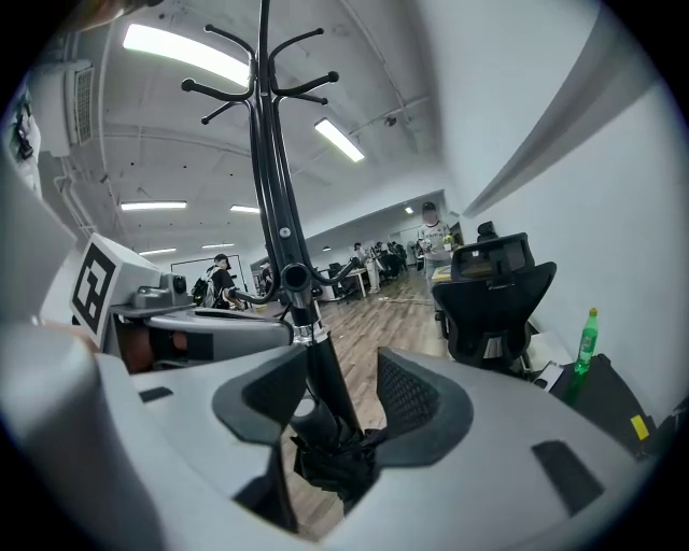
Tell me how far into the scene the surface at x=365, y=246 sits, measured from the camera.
4.59 metres
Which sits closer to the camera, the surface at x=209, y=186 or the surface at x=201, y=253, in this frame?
the surface at x=209, y=186
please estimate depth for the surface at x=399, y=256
4.44 metres
